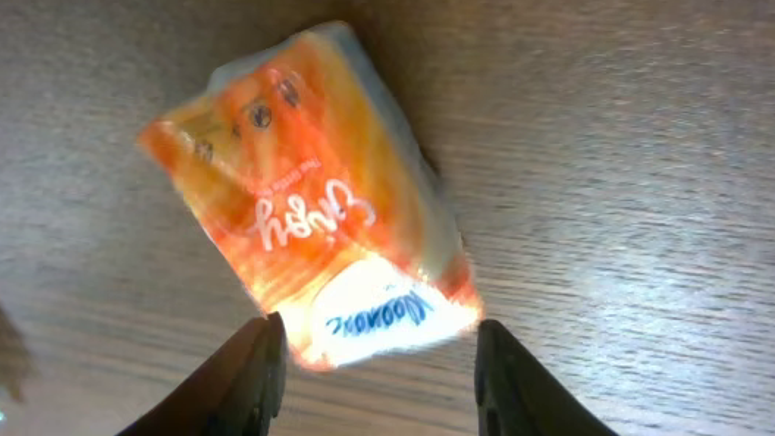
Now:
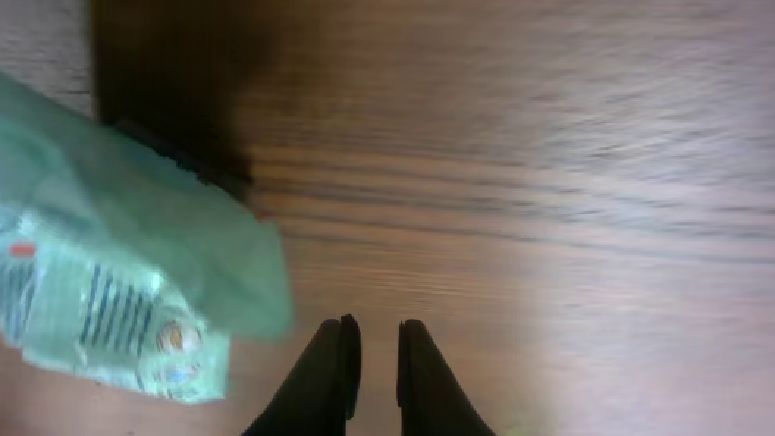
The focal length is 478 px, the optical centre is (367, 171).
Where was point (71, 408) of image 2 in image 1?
out of view
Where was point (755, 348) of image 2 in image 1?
out of view
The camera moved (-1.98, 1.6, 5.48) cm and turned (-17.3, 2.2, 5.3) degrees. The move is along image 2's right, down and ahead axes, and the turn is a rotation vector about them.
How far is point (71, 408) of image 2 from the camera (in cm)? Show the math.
Match in image 1: out of view, so can't triangulate
Depth by eye ≈ 26.6 cm
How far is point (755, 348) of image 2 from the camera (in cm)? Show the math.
Match in image 1: out of view, so can't triangulate
Depth by eye ≈ 15.7 cm
